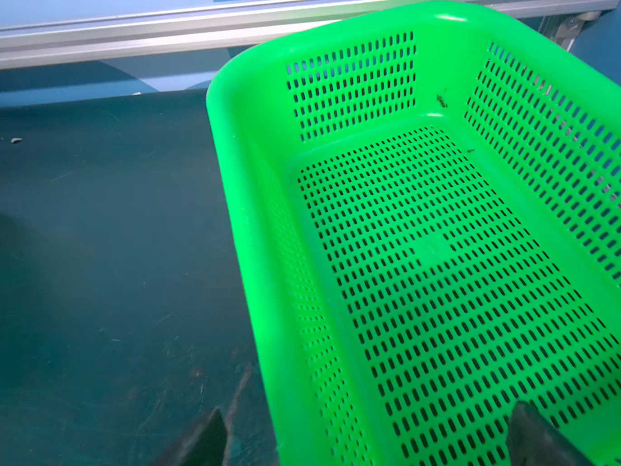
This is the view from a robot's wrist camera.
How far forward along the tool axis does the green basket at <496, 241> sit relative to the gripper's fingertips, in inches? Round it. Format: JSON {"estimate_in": 7}
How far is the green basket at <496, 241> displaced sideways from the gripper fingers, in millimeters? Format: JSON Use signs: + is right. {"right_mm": 122}
